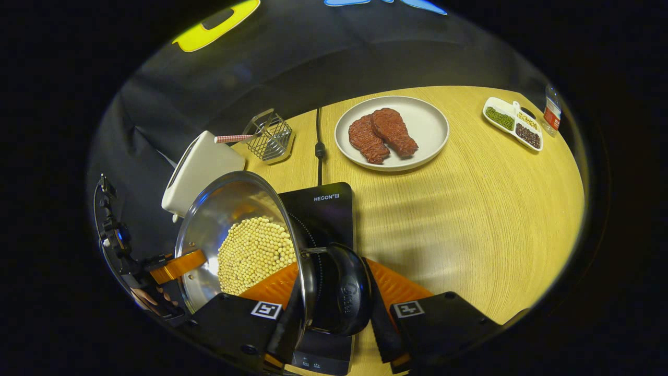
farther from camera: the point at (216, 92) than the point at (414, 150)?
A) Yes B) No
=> A
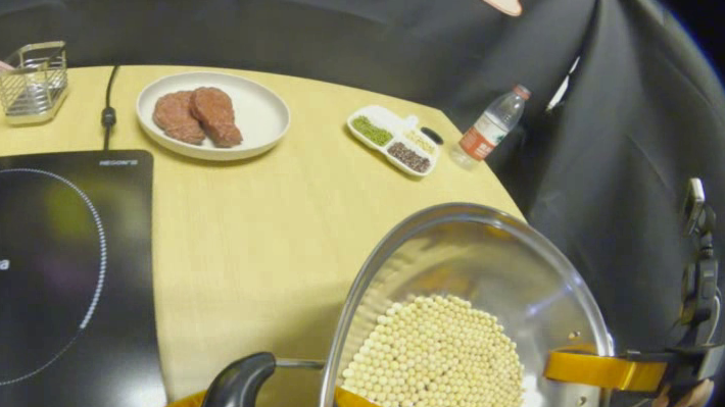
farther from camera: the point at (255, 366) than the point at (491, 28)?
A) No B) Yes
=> A
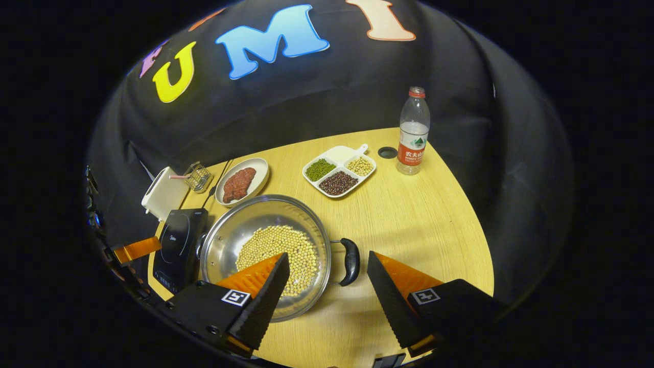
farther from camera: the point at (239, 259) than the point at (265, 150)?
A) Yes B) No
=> B
